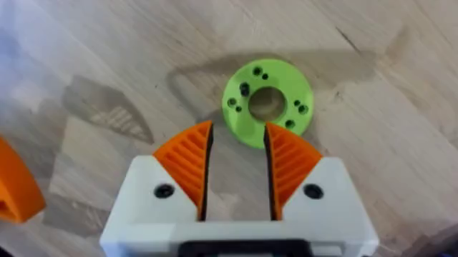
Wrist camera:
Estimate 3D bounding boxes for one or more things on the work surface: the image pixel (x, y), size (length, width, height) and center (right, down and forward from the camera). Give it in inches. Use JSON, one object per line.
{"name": "green ring", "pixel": [283, 76], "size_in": [3.4, 3.2, 0.8], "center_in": [1.4, -1.1, 10.3]}

